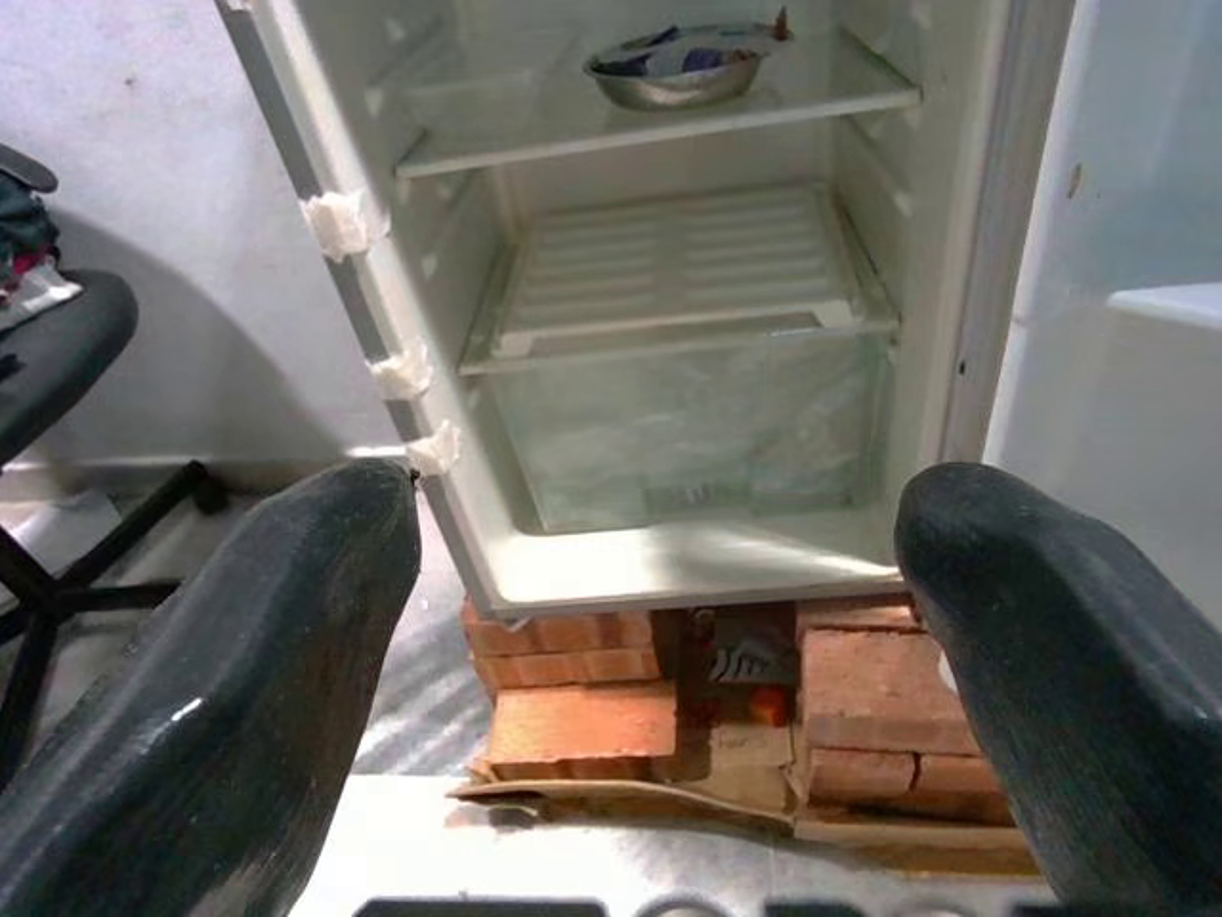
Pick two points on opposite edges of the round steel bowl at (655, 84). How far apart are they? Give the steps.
True span ~ 11.6 cm
Edge pixels: (598, 84), (749, 84)
Span in pixels = 749 - 598 = 151 px
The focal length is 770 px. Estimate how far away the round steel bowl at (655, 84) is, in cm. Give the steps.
Depth = focal length * true span / span in pixels = 770 * 11.6 / 151 = 59.2 cm
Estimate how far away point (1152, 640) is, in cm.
6.2
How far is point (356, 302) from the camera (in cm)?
56.1
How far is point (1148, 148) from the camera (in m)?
0.372
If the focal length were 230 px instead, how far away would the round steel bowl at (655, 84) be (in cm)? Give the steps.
Depth = focal length * true span / span in pixels = 230 * 11.6 / 151 = 17.7 cm
